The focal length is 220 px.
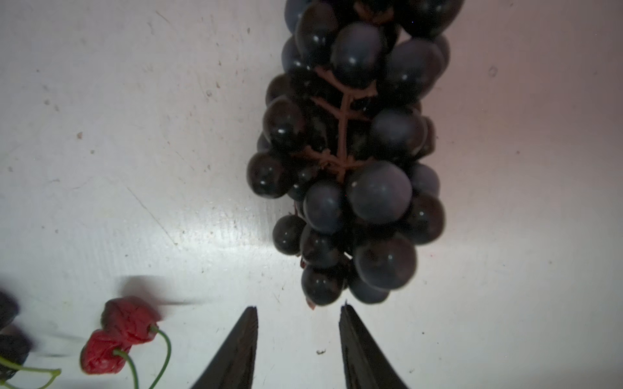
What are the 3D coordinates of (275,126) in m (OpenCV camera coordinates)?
(-0.009, -0.022, 0.078)

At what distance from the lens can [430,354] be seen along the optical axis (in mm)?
160

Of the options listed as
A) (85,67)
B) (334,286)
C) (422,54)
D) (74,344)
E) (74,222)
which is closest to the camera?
(422,54)

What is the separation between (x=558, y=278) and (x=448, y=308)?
0.073 meters

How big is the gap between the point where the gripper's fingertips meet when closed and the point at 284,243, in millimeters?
30

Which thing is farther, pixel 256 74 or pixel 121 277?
pixel 121 277

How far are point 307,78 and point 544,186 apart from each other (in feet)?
0.500

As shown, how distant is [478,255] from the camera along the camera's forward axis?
140 mm

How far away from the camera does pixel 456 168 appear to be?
125mm

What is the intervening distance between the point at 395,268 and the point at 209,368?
2.34 inches

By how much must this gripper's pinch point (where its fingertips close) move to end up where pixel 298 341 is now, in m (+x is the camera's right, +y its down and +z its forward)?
(0.000, 0.048, 0.062)

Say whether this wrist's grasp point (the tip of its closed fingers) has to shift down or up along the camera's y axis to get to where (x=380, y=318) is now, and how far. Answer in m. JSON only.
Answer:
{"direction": "down", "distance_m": 0.031}

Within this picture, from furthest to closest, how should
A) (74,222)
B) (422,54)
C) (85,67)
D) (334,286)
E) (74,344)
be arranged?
(74,344)
(74,222)
(85,67)
(334,286)
(422,54)

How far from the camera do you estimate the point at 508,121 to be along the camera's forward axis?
4.68 inches

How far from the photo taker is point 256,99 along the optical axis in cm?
11.4

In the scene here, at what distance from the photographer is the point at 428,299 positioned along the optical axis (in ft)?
0.485

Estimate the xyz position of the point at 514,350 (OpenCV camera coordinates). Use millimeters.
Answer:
(158, 108, 160)

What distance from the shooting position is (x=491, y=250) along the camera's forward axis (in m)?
0.139

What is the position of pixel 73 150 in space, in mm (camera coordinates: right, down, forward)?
(-124, -22, 119)

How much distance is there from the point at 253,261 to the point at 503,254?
16.0 centimetres

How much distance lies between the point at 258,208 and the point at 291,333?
89mm

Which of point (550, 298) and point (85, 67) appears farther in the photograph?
point (550, 298)

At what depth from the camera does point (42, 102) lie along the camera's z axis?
11.3 centimetres

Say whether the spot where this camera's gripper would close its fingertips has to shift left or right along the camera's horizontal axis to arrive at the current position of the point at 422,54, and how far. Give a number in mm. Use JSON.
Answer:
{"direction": "right", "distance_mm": 37}

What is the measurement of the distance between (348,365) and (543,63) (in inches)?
6.53

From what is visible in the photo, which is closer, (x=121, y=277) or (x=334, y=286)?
(x=334, y=286)

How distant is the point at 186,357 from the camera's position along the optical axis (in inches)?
6.21
